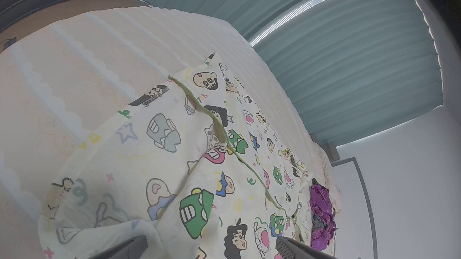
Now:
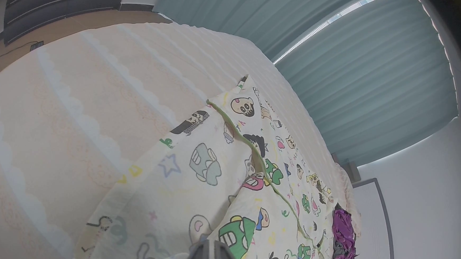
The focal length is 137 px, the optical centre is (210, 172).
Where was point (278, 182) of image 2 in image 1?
[243, 152]
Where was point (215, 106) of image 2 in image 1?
[176, 81]
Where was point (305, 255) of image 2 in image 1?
[278, 225]
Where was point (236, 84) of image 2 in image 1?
[202, 61]
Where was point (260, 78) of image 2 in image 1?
[232, 57]
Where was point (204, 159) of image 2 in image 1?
[163, 128]
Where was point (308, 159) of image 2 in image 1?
[282, 135]
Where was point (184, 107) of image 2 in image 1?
[144, 82]
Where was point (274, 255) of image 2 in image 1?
[242, 222]
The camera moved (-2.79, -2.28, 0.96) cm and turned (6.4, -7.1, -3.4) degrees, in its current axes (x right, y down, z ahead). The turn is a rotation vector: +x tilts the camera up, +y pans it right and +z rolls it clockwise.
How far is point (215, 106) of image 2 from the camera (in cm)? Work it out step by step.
In image 1: (176, 81)
Lens distortion: too large to triangulate
Depth ≈ 19.4 cm
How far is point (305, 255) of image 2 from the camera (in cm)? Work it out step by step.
In image 1: (278, 225)
Lens distortion: too large to triangulate
Depth ≈ 22.0 cm
